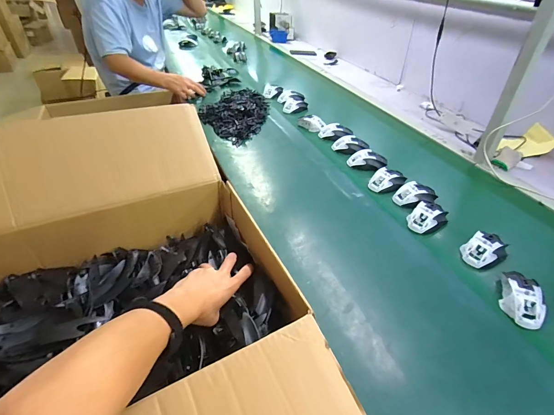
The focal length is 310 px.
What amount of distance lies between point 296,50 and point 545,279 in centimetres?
189.1

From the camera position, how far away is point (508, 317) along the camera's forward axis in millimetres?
487

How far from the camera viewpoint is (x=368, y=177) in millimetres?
836

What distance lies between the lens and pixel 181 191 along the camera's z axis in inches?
25.89

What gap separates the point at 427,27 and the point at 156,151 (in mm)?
1205

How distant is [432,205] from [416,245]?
0.126 meters

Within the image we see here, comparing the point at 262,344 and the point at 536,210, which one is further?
the point at 536,210

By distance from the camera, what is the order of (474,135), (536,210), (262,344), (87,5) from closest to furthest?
(262,344) → (536,210) → (474,135) → (87,5)

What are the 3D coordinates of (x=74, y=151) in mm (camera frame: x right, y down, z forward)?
(-367, -104, 621)

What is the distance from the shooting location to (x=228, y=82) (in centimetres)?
143.0

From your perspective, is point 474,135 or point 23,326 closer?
point 23,326

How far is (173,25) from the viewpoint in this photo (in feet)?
8.233

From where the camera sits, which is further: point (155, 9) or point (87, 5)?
point (155, 9)

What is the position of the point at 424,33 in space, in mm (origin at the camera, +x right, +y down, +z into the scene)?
(622, -733, 1242)

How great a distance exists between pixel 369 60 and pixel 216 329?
1.681 metres

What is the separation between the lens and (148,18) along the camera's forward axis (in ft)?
4.994

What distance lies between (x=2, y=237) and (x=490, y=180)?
1.093 meters

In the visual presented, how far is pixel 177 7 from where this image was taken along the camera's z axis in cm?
161.7

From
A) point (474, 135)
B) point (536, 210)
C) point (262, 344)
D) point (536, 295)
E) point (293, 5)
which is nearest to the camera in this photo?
point (262, 344)

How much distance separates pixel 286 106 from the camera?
1188 millimetres

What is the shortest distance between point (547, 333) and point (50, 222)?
33.78 inches

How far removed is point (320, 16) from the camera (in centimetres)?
199.1

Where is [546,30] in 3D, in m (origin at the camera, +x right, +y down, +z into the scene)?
(0.611, -0.402, 0.637)
